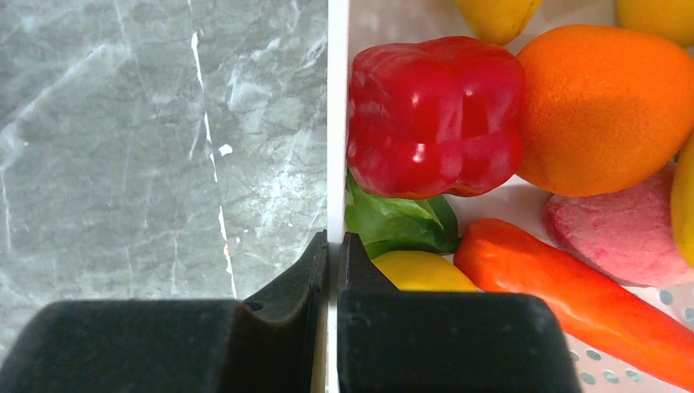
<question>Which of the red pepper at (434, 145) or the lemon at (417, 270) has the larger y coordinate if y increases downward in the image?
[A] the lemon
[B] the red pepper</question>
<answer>[A] the lemon</answer>
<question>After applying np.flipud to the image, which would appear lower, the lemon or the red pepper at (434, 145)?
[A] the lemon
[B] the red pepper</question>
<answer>[B] the red pepper</answer>
